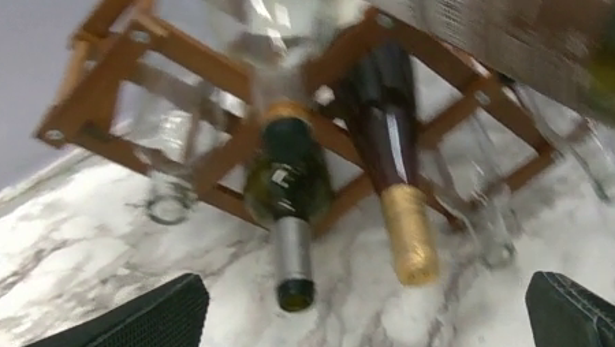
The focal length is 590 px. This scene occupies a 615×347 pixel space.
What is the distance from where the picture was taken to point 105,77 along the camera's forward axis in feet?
1.354

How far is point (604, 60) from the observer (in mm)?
178

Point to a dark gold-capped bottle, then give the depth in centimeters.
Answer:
(401, 185), 39.3 centimeters

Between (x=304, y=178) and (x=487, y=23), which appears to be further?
(x=304, y=178)

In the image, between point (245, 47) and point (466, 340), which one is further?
point (466, 340)

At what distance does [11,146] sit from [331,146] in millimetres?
352

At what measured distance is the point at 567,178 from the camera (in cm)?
58.5

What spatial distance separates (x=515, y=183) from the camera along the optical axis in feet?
1.646

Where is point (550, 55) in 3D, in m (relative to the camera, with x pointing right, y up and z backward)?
(0.081, 0.040, -0.191)

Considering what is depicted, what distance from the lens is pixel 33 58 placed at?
1.993ft

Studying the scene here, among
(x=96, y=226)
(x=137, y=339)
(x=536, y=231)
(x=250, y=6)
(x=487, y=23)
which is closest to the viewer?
(x=137, y=339)

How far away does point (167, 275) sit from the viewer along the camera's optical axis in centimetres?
53.7

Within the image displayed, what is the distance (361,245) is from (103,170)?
286 millimetres

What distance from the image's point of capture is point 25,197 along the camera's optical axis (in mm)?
627

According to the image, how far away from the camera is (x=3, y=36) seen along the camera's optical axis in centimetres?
57.7

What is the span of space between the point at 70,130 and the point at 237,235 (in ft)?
0.588

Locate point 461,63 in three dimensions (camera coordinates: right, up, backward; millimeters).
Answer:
(114, 81, -430)

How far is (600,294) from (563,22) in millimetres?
377

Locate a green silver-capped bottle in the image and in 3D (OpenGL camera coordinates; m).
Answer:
(283, 205), at (-0.017, -0.025, -0.462)
